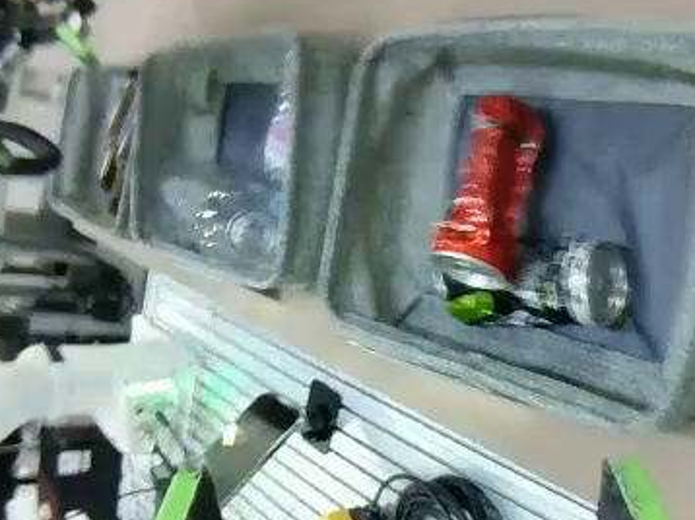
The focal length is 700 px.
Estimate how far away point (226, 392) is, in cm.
102.5
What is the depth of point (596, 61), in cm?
41.6
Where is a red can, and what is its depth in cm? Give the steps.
Location: (478, 235)
Opposite edges: (469, 287), (507, 96)
Size in pixels = sqrt((507 - 469)^2 + (287 - 96)^2) = 195 px
Actual size: about 13.2 cm
Depth = focal length * actual size / size in pixels = 700 * 13.2 / 195 = 47.4 cm
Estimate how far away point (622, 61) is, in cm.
39.5
